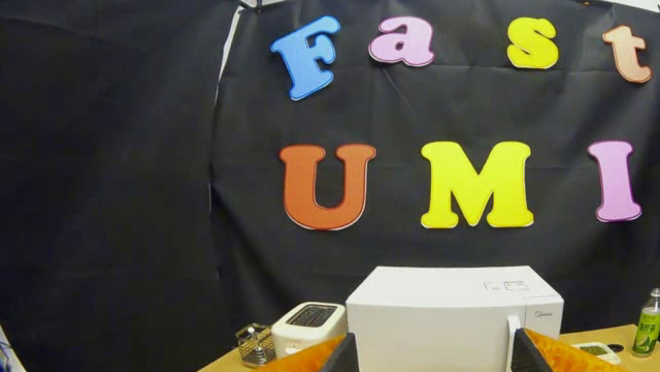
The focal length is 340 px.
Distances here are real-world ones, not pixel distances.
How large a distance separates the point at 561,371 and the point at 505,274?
26.55 inches

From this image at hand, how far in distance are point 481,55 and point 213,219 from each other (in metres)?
1.06

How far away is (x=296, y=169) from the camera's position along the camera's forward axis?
103.9 cm

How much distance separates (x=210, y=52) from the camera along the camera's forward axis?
1.04 m

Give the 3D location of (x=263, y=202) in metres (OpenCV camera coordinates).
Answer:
(-0.219, 0.056, 1.057)

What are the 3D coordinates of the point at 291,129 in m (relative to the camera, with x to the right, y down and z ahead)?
(-0.132, -0.202, 1.056)

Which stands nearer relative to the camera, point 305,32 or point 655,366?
point 655,366

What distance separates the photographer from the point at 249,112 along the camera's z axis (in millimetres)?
1088

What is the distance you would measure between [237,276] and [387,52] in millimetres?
973

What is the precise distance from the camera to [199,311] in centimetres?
96.0

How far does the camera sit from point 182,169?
0.98 meters

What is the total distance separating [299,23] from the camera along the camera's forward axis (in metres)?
1.09

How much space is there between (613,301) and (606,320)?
79 mm

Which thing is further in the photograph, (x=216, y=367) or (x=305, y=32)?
(x=305, y=32)

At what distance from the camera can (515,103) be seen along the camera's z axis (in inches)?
33.85

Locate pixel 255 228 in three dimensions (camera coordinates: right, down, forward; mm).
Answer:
(-250, 152, 1052)

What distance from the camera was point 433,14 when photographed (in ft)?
3.16

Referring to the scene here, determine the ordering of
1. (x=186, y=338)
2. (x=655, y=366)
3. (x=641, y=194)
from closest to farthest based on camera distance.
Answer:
(x=655, y=366) → (x=641, y=194) → (x=186, y=338)

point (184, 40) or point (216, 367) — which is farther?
point (184, 40)

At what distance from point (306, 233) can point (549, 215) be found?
736mm

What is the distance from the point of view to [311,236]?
101.3 cm

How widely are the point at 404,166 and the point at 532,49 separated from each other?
62.8 cm

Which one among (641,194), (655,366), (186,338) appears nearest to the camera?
(655,366)
